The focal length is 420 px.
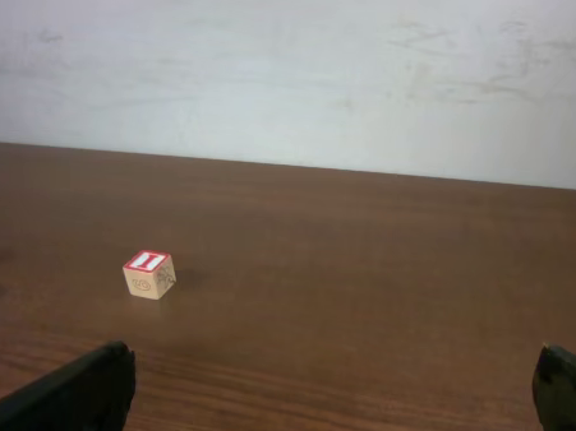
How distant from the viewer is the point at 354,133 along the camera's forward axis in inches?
23.44

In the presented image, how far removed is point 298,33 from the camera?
0.550 m

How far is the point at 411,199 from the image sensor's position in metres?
0.536

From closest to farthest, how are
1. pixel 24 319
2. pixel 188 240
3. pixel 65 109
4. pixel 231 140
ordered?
pixel 24 319 < pixel 188 240 < pixel 231 140 < pixel 65 109

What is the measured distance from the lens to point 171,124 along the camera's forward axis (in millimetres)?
667

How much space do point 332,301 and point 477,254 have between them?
17.3 cm

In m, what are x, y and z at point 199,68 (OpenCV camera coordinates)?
(-0.125, -0.212, 0.610)

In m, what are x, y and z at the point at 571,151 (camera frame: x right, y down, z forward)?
(0.383, -0.087, 0.520)

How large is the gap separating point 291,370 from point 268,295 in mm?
88

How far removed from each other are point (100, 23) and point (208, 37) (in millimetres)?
164

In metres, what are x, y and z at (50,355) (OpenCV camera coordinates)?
(-0.179, 0.106, 0.334)

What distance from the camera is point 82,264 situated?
43.5cm

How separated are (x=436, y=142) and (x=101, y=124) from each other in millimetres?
528

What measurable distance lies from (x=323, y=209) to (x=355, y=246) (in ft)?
0.297

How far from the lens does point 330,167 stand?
2.074ft

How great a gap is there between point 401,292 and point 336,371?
4.30 inches

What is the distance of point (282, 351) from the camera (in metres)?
0.322

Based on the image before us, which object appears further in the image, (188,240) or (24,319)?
(188,240)

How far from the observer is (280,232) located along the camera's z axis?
1.553ft

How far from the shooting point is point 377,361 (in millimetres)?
307

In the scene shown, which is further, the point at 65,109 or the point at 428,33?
the point at 65,109

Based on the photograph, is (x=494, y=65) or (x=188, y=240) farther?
(x=494, y=65)

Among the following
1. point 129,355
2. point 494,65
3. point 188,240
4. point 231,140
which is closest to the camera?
point 129,355
